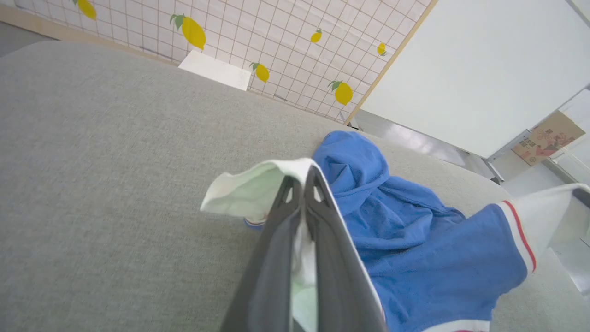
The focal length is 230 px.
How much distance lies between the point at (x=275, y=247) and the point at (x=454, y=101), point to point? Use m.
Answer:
About 1.415 meters
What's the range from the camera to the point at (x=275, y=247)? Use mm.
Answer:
About 65 millimeters
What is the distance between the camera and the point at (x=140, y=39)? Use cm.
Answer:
About 74.3 centimeters
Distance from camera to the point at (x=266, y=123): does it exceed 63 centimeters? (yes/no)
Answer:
No
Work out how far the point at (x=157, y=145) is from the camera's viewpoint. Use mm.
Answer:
About 236 millimeters
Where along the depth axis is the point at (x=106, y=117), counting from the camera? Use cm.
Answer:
About 23.4 centimeters
